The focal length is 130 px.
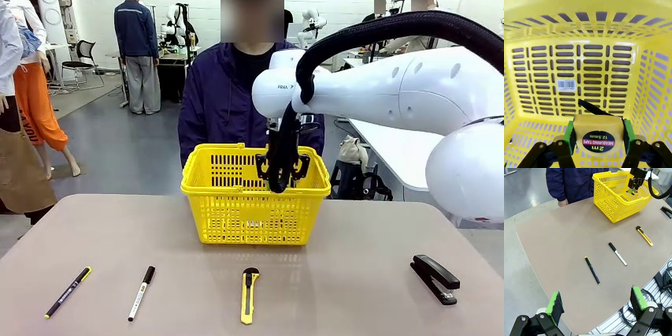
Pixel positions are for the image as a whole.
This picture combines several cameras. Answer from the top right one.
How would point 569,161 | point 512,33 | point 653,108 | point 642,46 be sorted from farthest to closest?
1. point 642,46
2. point 653,108
3. point 512,33
4. point 569,161

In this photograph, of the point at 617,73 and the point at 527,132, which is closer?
the point at 617,73

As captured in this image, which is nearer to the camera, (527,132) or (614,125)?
(614,125)

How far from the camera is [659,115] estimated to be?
5.96 inches

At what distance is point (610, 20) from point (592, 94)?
18.8 cm

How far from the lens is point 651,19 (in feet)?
0.224

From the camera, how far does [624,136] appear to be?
12.1 cm

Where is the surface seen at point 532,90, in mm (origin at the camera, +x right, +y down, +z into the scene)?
(-126, 13, 269)

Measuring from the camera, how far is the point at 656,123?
0.521 ft

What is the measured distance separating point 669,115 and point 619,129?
7.0cm

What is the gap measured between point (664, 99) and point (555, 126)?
235 millimetres

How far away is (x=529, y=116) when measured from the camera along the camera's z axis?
0.297 meters

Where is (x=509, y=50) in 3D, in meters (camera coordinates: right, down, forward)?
(-0.174, -0.073, 0.235)

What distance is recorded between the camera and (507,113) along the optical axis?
25.2 cm

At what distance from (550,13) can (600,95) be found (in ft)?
0.682

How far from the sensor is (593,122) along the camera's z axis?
12.5 cm

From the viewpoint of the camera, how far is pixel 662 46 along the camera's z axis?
0.139 meters
